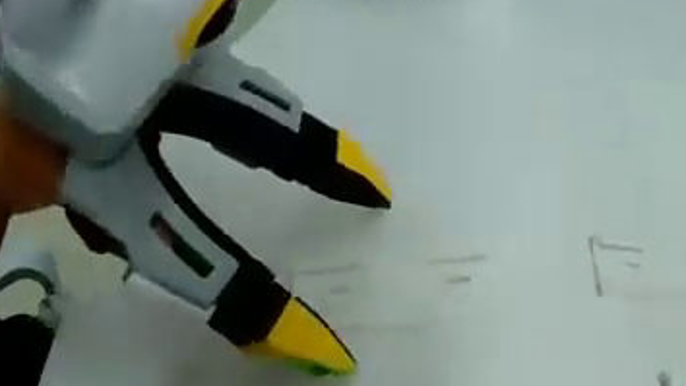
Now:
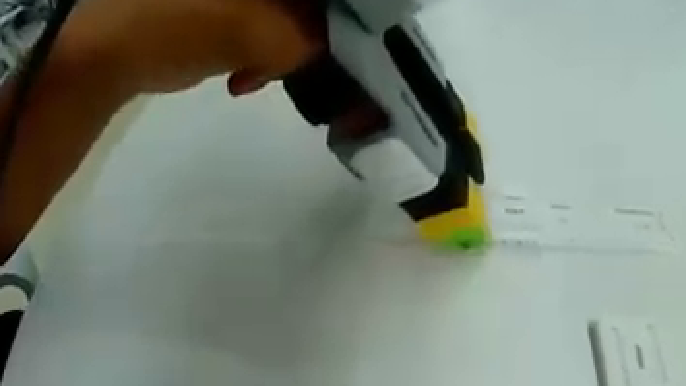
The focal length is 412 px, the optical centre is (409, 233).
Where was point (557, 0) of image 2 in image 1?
[610, 12]
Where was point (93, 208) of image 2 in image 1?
hidden
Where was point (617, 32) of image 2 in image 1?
[671, 50]
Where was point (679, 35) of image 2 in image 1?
out of view
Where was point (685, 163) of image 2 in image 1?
out of view
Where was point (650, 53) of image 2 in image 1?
out of view
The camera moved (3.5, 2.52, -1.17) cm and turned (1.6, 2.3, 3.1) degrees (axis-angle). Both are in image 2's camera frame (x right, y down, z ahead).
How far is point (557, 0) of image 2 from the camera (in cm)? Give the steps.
In image 1: (610, 12)
Lens distortion: too large to triangulate
Estimated depth ≈ 52.3 cm
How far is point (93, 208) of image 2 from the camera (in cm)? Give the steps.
In image 1: hidden, so can't triangulate
Estimated depth ≈ 23.0 cm
